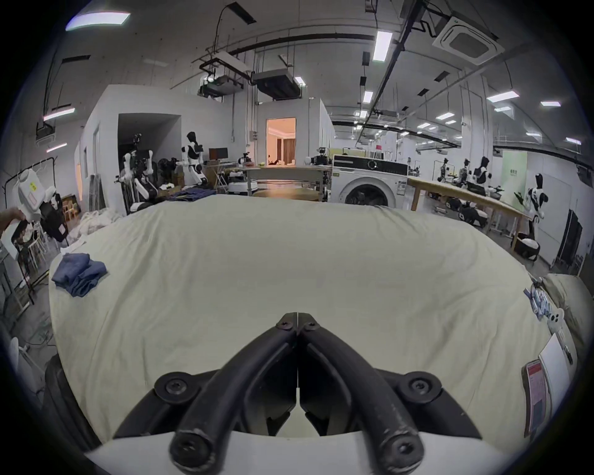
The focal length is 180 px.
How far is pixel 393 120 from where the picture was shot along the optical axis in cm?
615.9

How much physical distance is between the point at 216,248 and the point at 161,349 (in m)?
0.295

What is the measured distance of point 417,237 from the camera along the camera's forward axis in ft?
1.666

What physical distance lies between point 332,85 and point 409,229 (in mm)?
8901

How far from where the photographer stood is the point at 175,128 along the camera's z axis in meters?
3.507

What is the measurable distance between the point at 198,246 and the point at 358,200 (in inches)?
47.03

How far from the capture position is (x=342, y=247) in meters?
0.445

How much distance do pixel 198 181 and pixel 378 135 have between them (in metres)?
7.441

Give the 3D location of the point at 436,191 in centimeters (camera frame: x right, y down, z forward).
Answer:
(106.9, -35.5, 104.3)

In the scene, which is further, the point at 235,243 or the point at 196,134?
the point at 196,134

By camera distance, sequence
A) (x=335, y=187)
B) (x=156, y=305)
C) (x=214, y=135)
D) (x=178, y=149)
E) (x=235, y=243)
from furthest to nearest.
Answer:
1. (x=214, y=135)
2. (x=178, y=149)
3. (x=335, y=187)
4. (x=235, y=243)
5. (x=156, y=305)

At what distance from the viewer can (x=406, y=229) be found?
564mm

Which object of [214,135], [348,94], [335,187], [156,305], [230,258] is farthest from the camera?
[348,94]

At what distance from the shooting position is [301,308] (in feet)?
0.861

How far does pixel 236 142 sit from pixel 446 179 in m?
7.430

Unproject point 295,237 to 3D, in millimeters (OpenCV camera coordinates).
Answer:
(-4, 1, 494)

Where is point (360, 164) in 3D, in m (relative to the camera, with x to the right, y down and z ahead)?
(0.463, -0.533, 1.156)

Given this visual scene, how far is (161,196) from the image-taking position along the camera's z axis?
2.346m

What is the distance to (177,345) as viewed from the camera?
0.177 meters

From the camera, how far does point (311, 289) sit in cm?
30.3

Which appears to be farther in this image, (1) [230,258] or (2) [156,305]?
(1) [230,258]

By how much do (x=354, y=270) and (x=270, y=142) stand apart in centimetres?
725.2

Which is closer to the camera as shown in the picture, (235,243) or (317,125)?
(235,243)
